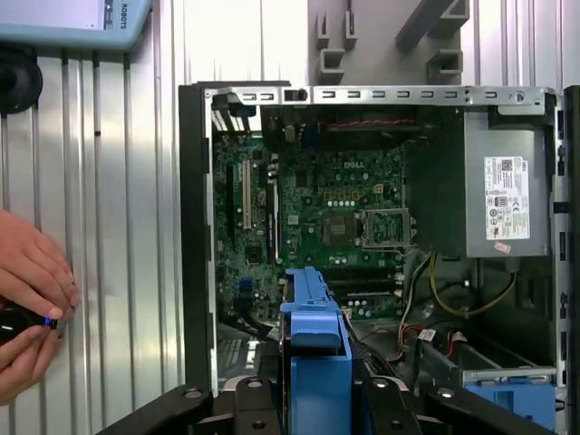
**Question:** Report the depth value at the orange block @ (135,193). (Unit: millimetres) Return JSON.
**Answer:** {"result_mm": null}

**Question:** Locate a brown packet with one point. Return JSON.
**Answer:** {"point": null}

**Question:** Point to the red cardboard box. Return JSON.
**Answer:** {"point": null}

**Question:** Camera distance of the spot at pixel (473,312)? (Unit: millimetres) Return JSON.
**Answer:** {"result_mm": 427}

